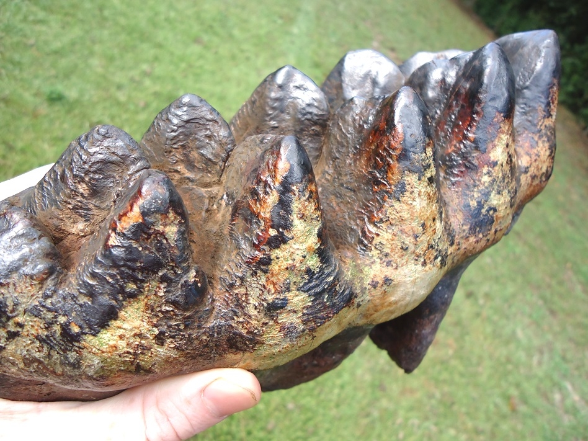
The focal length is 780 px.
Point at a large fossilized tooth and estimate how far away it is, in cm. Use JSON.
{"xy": [529, 159], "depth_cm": 26.4}
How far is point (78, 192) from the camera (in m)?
0.218
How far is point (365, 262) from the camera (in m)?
0.230
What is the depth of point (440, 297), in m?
0.283
